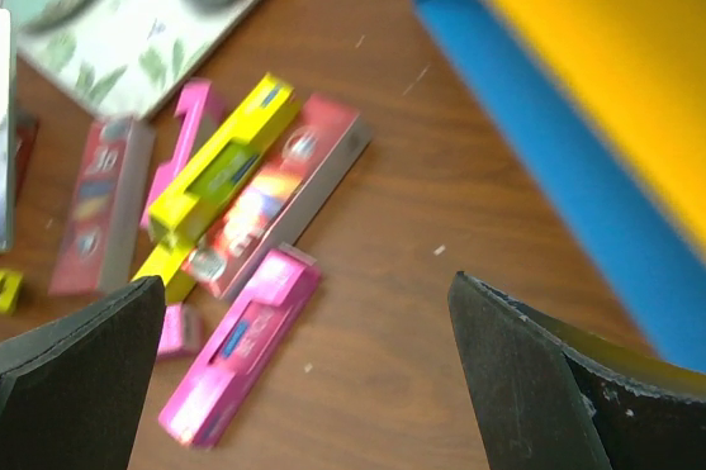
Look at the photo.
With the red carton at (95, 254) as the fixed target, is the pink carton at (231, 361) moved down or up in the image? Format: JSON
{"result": "up"}
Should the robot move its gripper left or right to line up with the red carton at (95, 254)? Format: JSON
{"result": "left"}
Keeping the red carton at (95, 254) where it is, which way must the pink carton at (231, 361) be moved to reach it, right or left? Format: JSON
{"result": "left"}
